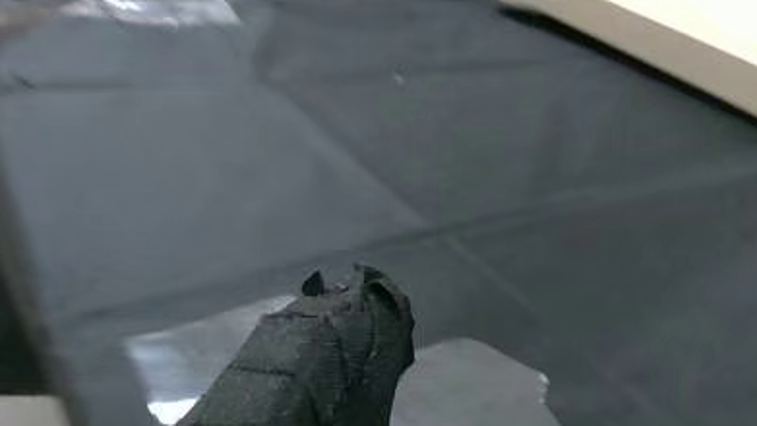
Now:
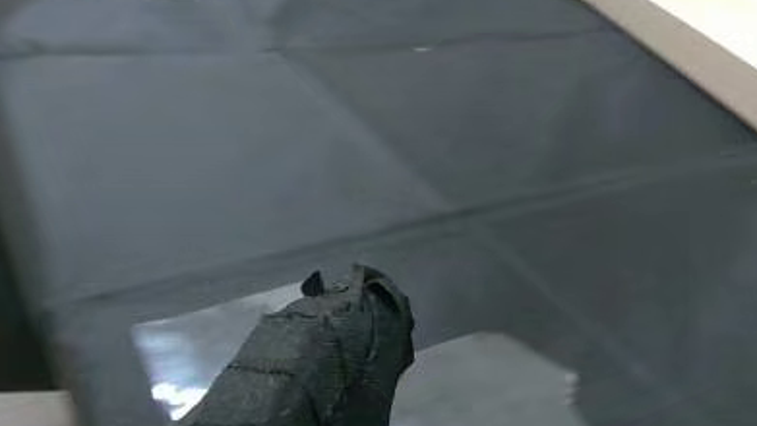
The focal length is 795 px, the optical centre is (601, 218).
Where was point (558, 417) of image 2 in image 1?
[531, 415]
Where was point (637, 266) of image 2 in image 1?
[608, 276]
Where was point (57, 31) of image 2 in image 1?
[43, 67]
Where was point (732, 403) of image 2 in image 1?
[698, 400]
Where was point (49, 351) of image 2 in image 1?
[43, 362]
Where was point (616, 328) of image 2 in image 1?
[587, 333]
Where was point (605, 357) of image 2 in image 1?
[576, 360]
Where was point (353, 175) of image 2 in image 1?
[334, 197]
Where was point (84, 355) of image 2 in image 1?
[78, 367]
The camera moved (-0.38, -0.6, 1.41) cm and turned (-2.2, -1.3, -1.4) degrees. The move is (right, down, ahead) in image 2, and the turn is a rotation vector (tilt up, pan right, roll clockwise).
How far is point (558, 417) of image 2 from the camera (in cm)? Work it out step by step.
Match in image 1: (531, 415)
Lens distortion: small
Without the rotation = (531, 415) rotated by (2.2, 1.3, 1.4) degrees = (545, 381)
Disparity in y = 381 - 417 = -36 px
Pixels from centre = 381 - 218 = 163 px
Depth = (focal length * move down - pixels from centre * move ahead) / disparity = (795 * (-0.6) - 163 * 1.41) / (-36) = (-477 - 229.83) / (-36) = -706.83 / (-36) = 19.6 cm
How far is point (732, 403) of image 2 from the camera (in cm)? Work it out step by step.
Match in image 1: (698, 400)
Lens distortion: small
Without the rotation = (698, 400) rotated by (2.2, 1.3, 1.4) degrees = (711, 371)
Disparity in y = 371 - 403 = -32 px
Pixels from centre = 371 - 218 = 153 px
Depth = (focal length * move down - pixels from centre * move ahead) / disparity = (795 * (-0.6) - 153 * 1.41) / (-32) = (-477 - 215.73) / (-32) = -692.73 / (-32) = 21.6 cm
